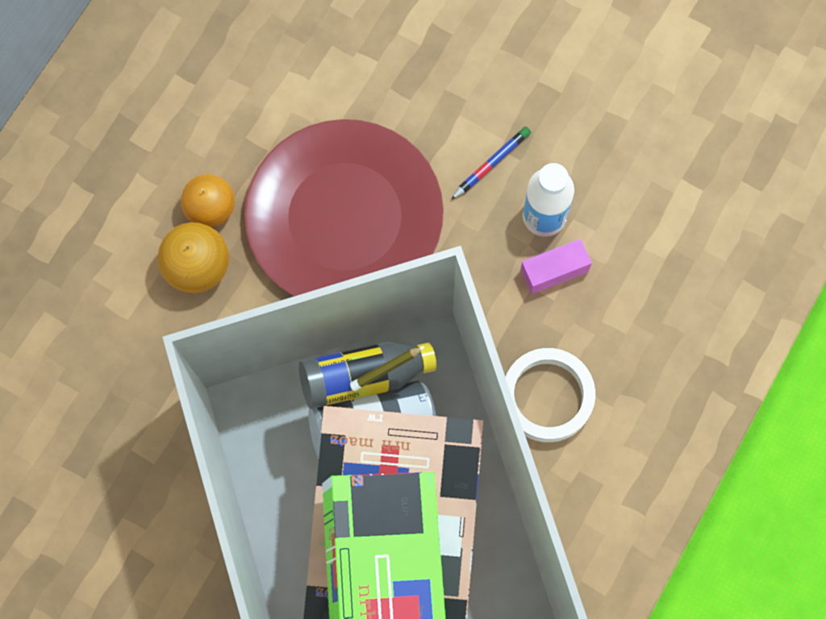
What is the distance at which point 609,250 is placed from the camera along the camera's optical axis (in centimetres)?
163.9

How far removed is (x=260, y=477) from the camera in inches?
61.99

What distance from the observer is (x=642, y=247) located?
163.9 centimetres

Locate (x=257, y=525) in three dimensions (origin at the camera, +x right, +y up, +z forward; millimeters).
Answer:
(-167, -233, 1561)

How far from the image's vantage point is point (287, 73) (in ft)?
5.576

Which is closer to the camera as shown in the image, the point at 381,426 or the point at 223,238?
the point at 381,426

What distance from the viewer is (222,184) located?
1616 millimetres

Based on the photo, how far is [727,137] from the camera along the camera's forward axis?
167.2cm

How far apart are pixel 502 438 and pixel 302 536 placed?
24.5cm

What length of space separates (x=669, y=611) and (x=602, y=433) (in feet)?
2.247

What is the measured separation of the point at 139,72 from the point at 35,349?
13.69 inches

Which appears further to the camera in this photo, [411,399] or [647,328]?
[647,328]

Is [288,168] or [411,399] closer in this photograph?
[411,399]

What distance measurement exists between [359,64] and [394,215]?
192 millimetres

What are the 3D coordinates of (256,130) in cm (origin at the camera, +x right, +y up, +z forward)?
(-18.1, 20.8, 168.2)

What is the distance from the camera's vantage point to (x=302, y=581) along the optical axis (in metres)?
1.545

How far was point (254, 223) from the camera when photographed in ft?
5.364
